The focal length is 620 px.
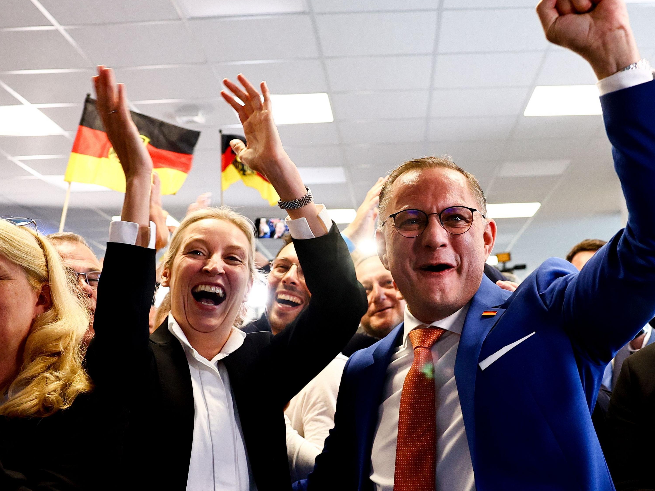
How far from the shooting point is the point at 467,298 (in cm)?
143

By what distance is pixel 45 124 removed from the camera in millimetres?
5669

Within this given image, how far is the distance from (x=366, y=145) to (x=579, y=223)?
5.23 meters

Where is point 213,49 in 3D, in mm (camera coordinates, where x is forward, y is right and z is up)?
(4326, -807, 1385)

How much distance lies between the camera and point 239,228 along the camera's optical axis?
72.7 inches

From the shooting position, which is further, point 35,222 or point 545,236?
point 545,236

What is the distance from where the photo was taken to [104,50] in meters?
4.34

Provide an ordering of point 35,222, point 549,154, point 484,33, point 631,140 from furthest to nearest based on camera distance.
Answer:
point 549,154, point 484,33, point 35,222, point 631,140

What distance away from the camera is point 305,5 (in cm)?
378

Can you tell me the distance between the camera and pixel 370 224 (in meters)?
3.11

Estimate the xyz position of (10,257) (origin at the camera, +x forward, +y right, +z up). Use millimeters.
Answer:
(1556, -797, -29)

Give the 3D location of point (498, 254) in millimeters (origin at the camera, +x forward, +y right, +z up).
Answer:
(6780, 1894, -97)

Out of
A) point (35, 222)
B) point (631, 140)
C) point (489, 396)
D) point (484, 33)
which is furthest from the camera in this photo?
point (484, 33)

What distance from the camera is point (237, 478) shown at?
1444mm

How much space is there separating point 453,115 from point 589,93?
114 centimetres

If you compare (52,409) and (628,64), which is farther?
(52,409)

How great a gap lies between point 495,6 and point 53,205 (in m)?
6.59

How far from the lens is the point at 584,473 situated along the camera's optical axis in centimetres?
112

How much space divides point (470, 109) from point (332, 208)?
11.4 ft

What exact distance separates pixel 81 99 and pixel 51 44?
908 mm

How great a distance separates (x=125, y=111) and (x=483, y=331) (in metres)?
0.99

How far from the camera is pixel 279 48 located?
430 centimetres

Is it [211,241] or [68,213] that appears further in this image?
[68,213]
